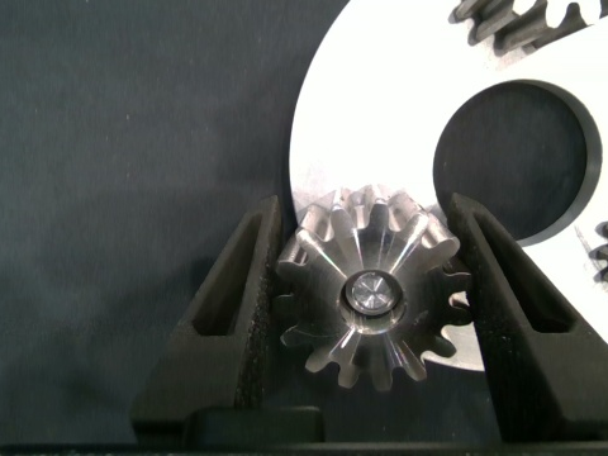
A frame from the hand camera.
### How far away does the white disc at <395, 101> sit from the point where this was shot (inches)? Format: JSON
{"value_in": 4.5}

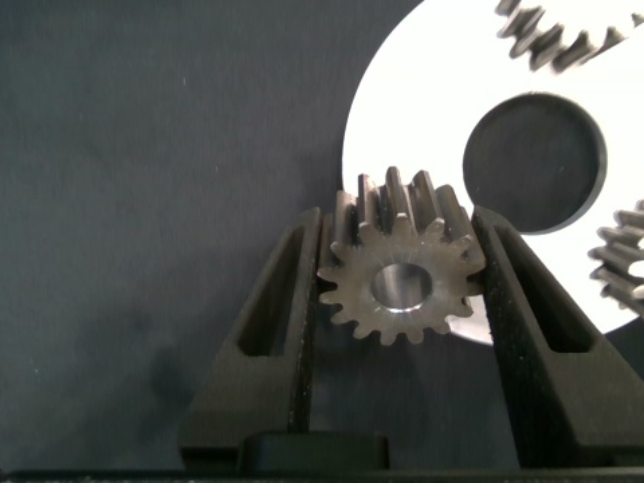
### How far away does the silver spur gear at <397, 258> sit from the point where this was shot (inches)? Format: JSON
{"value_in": 3.9}

